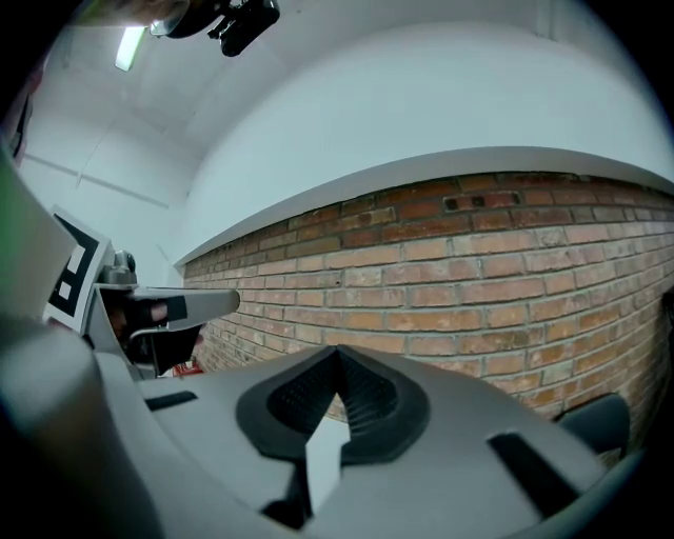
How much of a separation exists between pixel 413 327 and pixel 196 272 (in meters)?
1.64

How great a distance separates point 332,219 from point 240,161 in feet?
2.14

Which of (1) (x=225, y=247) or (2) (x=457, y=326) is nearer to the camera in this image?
(2) (x=457, y=326)

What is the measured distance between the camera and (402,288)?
0.37 metres

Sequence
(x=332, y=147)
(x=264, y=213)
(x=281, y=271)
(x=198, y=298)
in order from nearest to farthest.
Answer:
(x=198, y=298), (x=332, y=147), (x=264, y=213), (x=281, y=271)

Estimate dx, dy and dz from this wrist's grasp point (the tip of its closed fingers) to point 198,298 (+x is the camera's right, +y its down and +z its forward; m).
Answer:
(-0.109, -0.027, 0.001)

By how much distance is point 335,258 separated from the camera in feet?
1.57

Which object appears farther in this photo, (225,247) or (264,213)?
(225,247)

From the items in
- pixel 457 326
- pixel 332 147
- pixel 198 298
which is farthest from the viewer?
pixel 332 147

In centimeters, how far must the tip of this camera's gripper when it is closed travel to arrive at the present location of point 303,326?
42.2

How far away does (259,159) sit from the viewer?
0.56 meters

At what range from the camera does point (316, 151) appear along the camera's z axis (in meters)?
0.40

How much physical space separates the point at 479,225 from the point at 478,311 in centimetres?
20.2

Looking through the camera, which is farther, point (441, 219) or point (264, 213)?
point (264, 213)

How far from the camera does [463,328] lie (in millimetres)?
288

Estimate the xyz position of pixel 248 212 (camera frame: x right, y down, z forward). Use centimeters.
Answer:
(-32.2, -20.0, 51.6)

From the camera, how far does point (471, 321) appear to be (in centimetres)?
28.3

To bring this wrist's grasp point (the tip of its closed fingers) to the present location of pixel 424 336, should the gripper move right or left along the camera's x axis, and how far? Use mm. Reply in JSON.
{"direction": "right", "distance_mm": 213}

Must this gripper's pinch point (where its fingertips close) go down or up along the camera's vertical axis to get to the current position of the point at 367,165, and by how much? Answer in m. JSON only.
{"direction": "up", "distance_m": 0.279}

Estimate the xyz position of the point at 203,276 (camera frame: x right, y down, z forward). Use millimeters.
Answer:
(-1027, 71, 1017)

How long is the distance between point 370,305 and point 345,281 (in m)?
0.10

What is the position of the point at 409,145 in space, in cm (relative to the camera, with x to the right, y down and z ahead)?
(15.5, -26.1, 27.5)

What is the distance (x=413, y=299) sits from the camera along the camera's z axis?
1.166 ft

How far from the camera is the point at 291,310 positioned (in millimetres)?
528

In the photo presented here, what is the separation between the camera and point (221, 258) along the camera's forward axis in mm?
876

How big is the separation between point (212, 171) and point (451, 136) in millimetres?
1521

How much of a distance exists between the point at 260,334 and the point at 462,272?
0.71 meters
